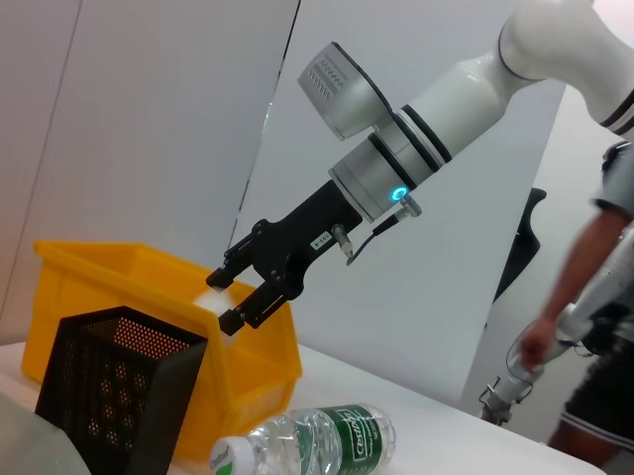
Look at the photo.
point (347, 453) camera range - 47.7 centimetres
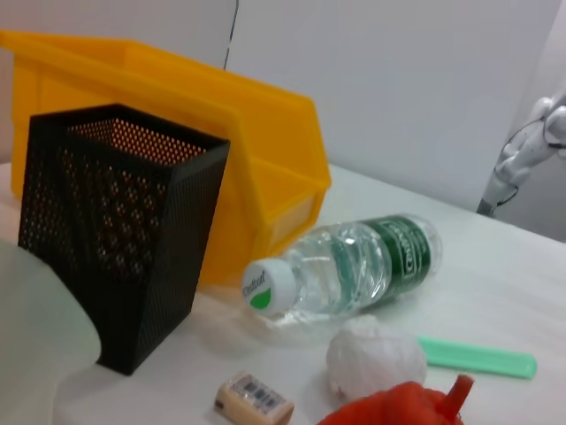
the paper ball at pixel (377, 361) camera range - 26.1 centimetres
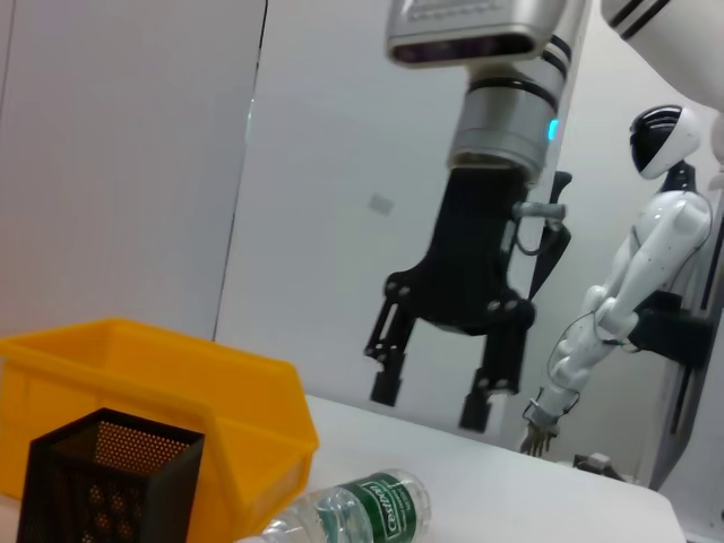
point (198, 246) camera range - 86.1 centimetres
